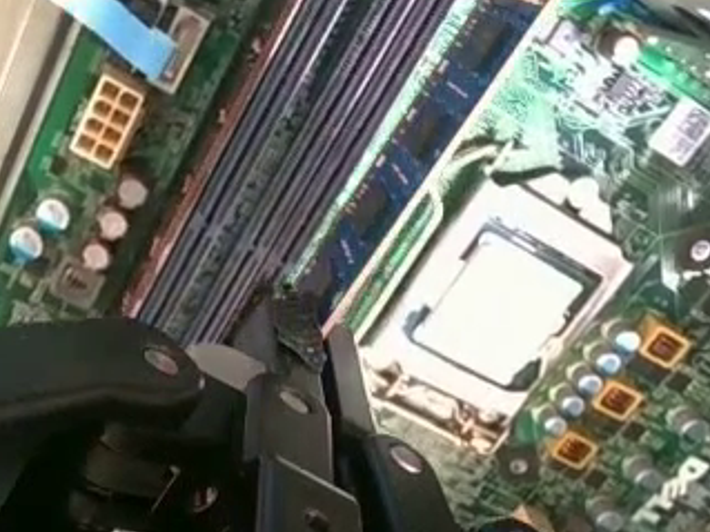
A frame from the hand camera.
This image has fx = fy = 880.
- how long is the square silver processor chip seen at <515, 277>
- 0.066 meters
- how far between the square silver processor chip seen at <515, 277> and the motherboard seen at <633, 225>
- 0.032 meters
- distance from camera to the motherboard seen at <633, 225>?
- 0.216 meters
